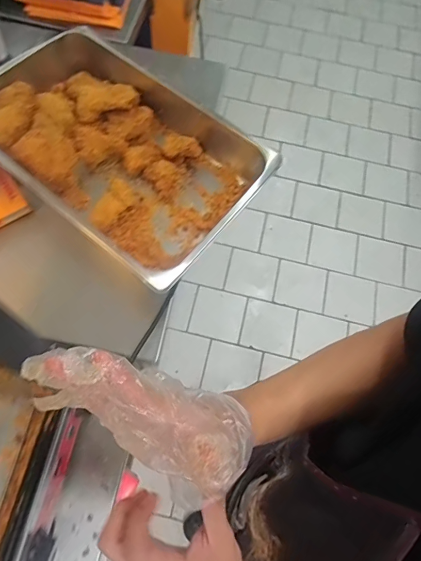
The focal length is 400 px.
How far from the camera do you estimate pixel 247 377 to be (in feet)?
4.719

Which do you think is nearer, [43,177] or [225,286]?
[43,177]

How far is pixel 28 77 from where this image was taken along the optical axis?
0.815m

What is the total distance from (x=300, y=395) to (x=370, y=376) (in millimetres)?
68

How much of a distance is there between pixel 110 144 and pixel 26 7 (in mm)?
430

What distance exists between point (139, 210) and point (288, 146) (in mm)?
1242

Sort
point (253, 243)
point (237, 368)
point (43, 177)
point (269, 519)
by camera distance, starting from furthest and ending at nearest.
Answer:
point (253, 243), point (237, 368), point (43, 177), point (269, 519)

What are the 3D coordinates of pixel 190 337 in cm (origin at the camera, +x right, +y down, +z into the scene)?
(-7.4, 20.8, 145.2)

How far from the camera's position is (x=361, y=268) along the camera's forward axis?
1.613 m

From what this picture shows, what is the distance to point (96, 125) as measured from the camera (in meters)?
0.786

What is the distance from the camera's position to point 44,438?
472 millimetres

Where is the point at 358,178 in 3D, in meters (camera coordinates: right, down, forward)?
(0.649, -0.450, 1.796)

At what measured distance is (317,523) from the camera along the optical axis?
316 mm

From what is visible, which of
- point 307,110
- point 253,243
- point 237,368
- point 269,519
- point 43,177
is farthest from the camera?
point 307,110

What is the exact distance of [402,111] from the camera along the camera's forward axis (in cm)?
189.7

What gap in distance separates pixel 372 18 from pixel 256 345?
1.829 metres

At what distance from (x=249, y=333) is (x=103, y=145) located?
0.925 metres

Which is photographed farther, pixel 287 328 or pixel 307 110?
pixel 307 110

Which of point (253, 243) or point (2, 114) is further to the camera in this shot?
point (253, 243)

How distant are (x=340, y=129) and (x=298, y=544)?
182.3cm

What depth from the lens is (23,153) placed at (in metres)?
0.698

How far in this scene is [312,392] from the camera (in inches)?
14.50

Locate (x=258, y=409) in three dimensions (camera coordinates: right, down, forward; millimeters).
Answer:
(44, 118, 369)
